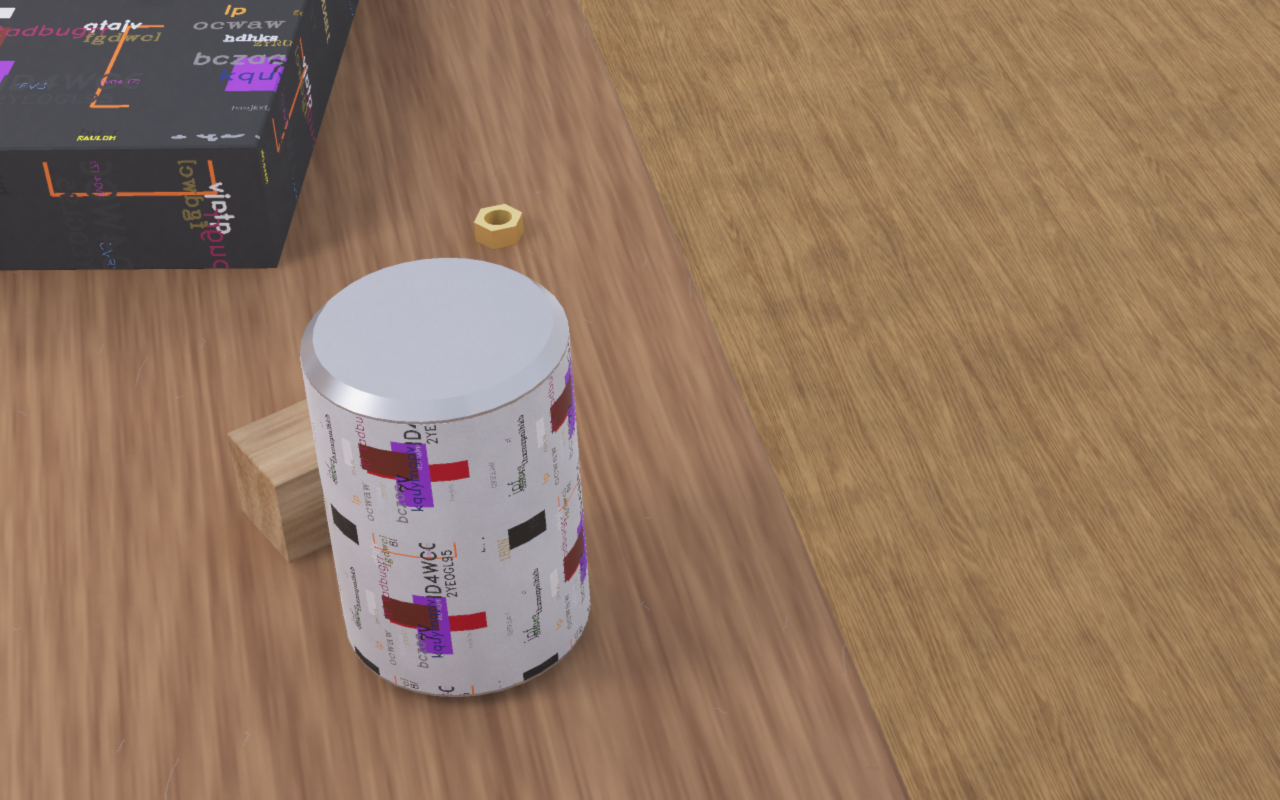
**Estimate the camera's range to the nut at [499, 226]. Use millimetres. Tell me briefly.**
Estimated at 846 mm.

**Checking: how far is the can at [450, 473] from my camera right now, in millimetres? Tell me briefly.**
Its depth is about 610 mm.

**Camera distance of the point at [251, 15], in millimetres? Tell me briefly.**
Approximately 890 mm.

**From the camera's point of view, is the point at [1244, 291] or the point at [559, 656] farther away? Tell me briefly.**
The point at [1244, 291] is farther.

